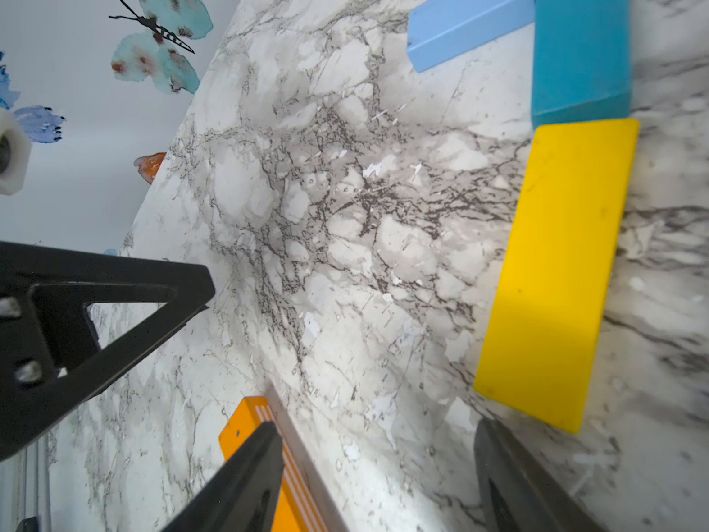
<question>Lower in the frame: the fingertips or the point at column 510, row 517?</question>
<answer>the point at column 510, row 517</answer>
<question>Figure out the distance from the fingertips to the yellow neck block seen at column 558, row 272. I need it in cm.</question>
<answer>around 7.6 centimeters</answer>
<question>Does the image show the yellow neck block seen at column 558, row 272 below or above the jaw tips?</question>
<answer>above</answer>
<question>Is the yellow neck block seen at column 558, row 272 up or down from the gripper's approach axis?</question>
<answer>up</answer>
